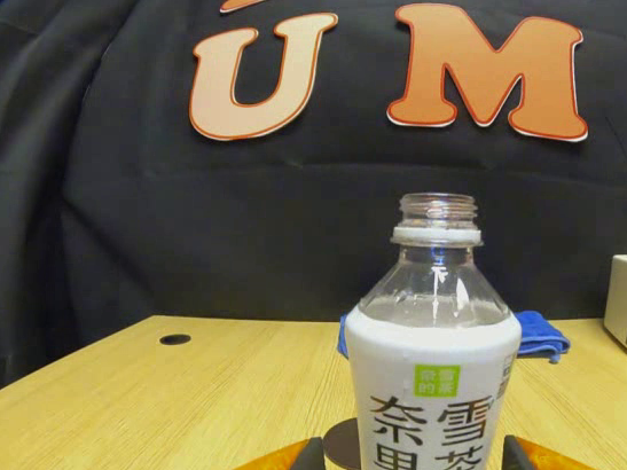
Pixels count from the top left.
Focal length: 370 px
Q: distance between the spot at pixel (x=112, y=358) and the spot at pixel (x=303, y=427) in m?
~0.363 m
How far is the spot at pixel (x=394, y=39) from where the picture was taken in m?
~0.593 m
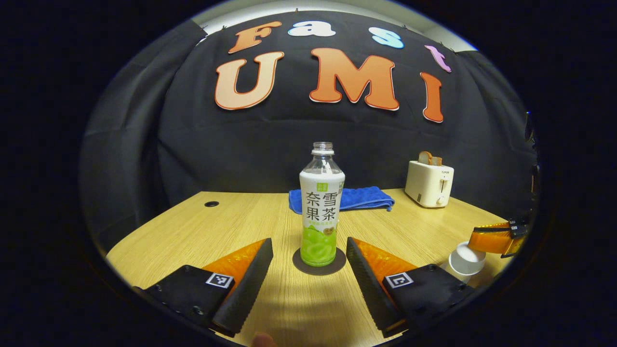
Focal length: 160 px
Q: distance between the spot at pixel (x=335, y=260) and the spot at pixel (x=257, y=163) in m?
~0.337 m
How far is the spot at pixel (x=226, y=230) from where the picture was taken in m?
~0.235 m
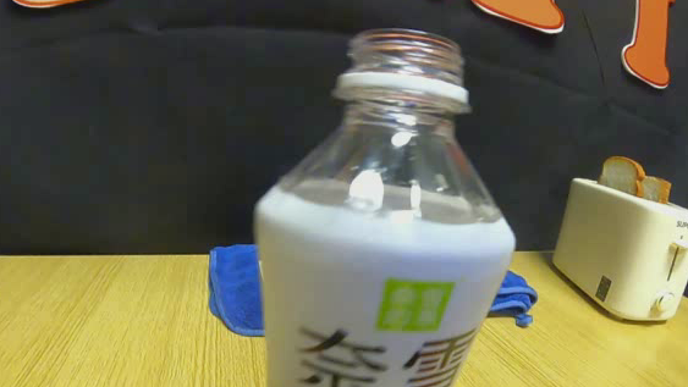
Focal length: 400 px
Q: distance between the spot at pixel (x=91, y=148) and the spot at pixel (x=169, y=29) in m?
~0.130 m
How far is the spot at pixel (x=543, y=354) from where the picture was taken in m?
~0.218 m
